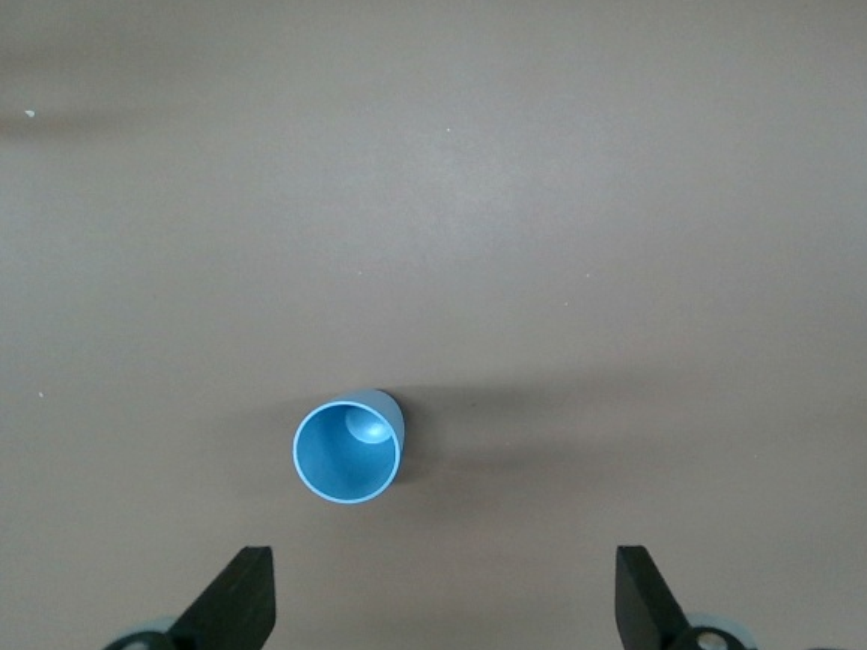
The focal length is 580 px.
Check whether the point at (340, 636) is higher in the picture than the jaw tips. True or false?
False.
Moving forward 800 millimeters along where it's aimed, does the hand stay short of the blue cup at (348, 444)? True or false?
false
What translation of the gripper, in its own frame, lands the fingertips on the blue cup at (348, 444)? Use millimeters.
Move 111 millimeters left, 62 millimeters down and 350 millimeters forward.
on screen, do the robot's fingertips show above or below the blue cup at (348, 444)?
The robot's fingertips appear below the blue cup at (348, 444) in the photo.
